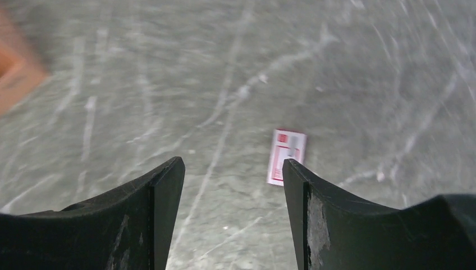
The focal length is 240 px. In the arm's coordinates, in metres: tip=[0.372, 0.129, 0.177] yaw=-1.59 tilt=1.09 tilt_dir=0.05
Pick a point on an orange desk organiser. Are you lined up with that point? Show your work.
Orange desk organiser: at (23, 74)
Going straight down, the gripper lands at: (255, 177)
Gap right in the image ≈ -0.340 m
Gap up in the image ≈ 0.149 m
Image right, in the arm's axes = (cos(yaw), sin(yaw)) = (cos(-1.59), sin(-1.59)) = (-0.019, -1.000)
Image up, in the arm's axes = (-sin(yaw), cos(yaw)) = (1.000, -0.019)
Move = gap right × image right + gap up × image up = -0.340 × (-0.019, -1.000) + 0.149 × (1.000, -0.019) = (0.155, 0.337) m
New position = tip + move = (0.372, 0.129) + (0.155, 0.337) = (0.527, 0.466) m
Distance to move = √(0.155² + 0.337²) = 0.371 m
Lined up (within 0.02 m)? 0.371 ≥ 0.02, so no
